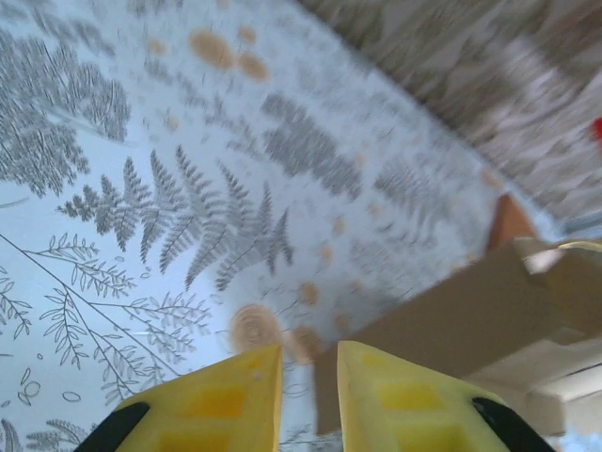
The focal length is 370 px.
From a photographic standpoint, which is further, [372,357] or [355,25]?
[355,25]

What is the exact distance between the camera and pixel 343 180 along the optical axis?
0.37 m

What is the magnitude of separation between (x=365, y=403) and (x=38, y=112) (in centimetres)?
23.8

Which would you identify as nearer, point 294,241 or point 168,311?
point 168,311

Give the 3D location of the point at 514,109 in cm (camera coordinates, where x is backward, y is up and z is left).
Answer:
(-56.5, 18.2, -32.8)

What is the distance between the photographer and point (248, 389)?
69mm

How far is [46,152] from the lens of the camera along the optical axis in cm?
20.3

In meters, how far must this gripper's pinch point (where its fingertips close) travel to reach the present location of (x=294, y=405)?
0.17

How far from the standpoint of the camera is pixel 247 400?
6.5 cm

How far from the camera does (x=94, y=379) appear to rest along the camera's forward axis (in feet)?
0.59

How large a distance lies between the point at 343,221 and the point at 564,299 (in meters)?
0.21

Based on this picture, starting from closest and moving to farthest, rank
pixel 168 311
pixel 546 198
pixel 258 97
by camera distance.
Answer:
pixel 168 311 < pixel 258 97 < pixel 546 198

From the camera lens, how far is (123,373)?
18.9 centimetres

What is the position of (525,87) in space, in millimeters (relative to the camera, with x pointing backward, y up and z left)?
(-528, 203, -322)

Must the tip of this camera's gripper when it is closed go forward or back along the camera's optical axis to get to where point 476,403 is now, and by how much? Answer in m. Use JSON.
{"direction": "back", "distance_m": 0.032}

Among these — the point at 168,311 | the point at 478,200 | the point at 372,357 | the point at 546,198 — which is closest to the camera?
the point at 372,357

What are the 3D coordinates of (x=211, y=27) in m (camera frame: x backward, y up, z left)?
(-0.323, 0.176, 0.083)

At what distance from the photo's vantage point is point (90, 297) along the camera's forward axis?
0.630 ft

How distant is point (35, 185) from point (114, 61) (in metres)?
0.11

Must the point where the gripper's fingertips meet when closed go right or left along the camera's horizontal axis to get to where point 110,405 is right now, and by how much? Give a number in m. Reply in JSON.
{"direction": "left", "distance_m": 0.098}

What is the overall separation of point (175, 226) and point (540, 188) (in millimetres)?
755

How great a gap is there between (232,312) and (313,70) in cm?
28.5

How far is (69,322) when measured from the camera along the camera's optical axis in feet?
0.60

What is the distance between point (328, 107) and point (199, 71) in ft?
0.49

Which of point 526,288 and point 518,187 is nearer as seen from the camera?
point 526,288

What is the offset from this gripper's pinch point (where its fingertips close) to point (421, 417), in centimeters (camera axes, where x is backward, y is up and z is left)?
(3.5, 0.4, -1.7)

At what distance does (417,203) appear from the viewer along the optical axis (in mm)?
441
